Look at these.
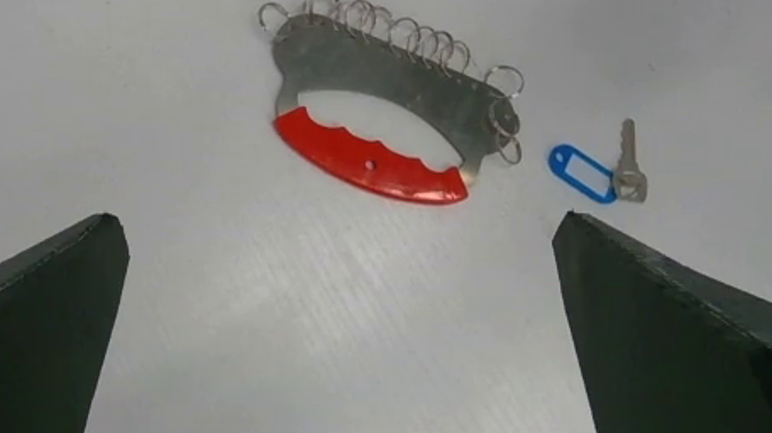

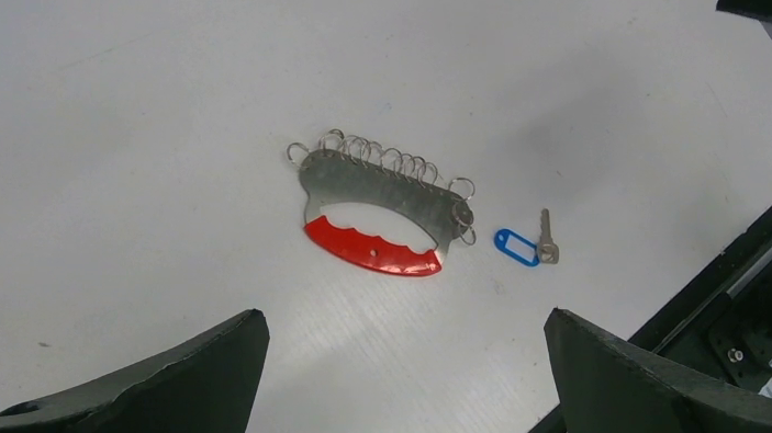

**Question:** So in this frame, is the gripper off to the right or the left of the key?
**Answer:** Left

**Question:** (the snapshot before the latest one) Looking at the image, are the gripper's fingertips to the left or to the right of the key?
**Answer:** Left

